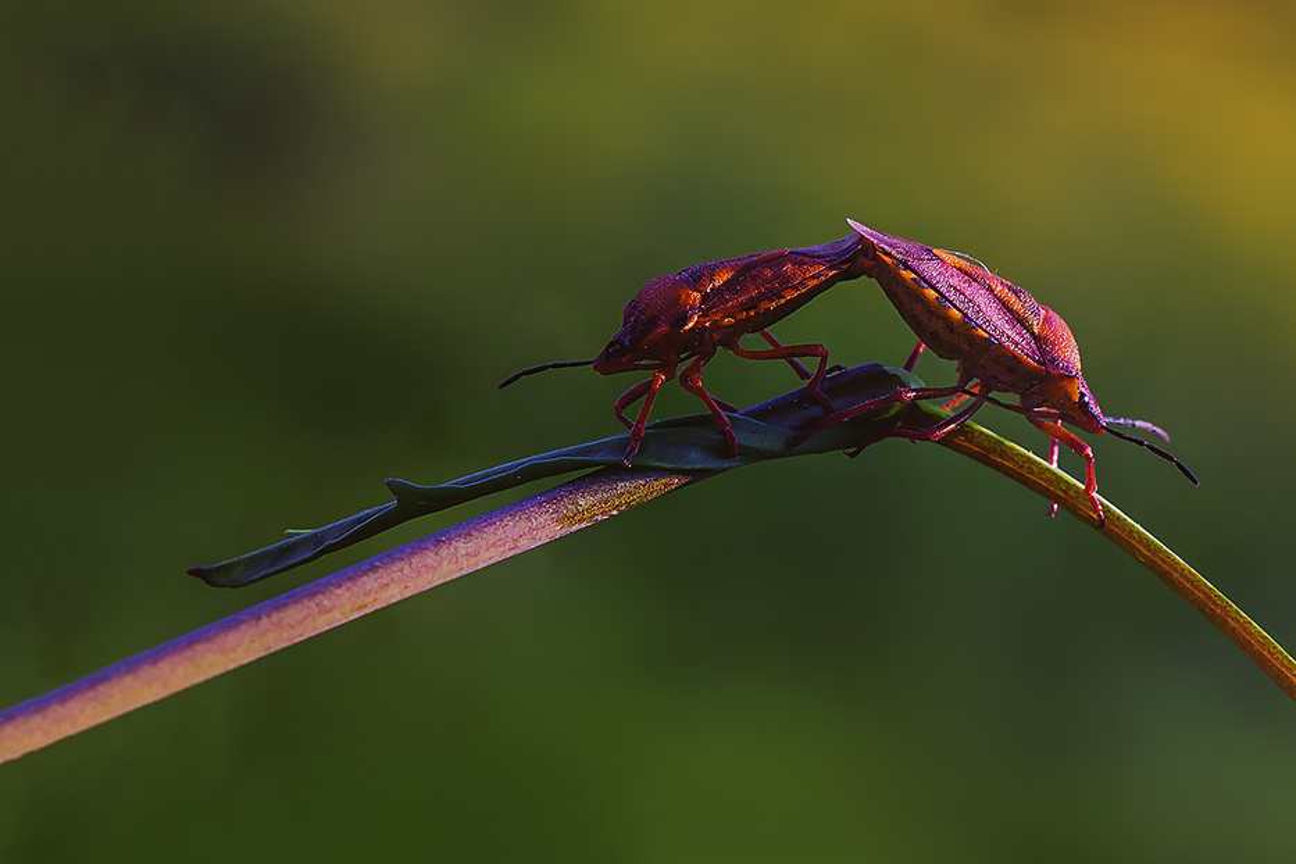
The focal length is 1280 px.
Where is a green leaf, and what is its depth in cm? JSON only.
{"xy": [606, 453], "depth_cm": 4.9}
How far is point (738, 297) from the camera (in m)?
0.06
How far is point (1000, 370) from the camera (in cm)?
5.9
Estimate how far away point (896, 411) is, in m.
0.05
